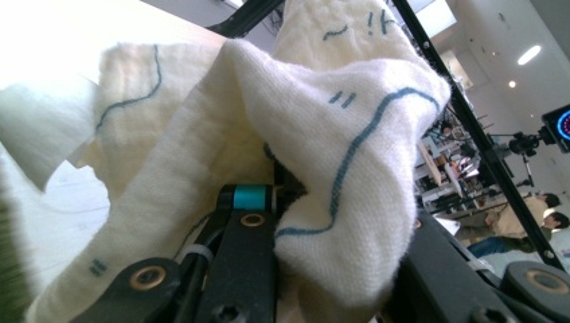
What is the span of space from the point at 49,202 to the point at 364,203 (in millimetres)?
243

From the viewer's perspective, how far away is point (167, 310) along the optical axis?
0.174ft

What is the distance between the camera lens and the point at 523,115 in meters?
3.557

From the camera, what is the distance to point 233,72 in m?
0.084

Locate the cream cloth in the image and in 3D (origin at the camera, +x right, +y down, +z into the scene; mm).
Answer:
(323, 135), at (9, -6, 68)

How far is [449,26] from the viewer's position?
12.416ft

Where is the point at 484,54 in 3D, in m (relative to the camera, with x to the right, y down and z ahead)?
(2.564, -1.376, 3.721)

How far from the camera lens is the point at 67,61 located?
0.898 ft

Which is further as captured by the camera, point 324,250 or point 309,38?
point 309,38

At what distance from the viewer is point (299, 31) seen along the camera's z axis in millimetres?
112

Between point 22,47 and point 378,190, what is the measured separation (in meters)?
0.322

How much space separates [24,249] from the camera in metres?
0.190

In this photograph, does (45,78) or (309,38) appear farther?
(45,78)

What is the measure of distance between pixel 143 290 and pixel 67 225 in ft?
0.691

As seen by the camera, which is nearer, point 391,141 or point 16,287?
point 391,141

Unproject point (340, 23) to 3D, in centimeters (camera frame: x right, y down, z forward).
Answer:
(2.0, -4.9, 10.2)

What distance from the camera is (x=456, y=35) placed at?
381.7 centimetres

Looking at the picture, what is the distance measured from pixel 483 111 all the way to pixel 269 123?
451.5cm
